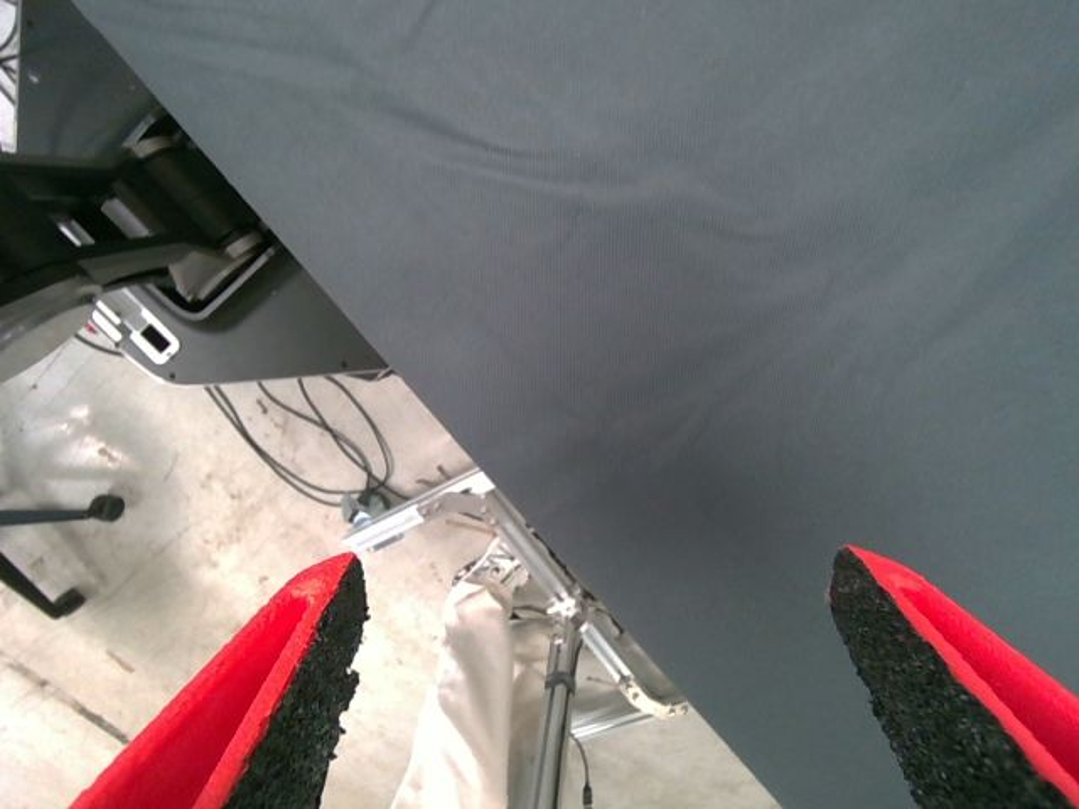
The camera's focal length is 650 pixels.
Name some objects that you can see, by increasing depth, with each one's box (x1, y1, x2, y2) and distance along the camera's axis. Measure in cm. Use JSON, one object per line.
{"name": "white cloth", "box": [391, 578, 548, 809], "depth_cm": 110.1}
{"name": "metal tripod stand", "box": [0, 494, 125, 619], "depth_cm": 152.7}

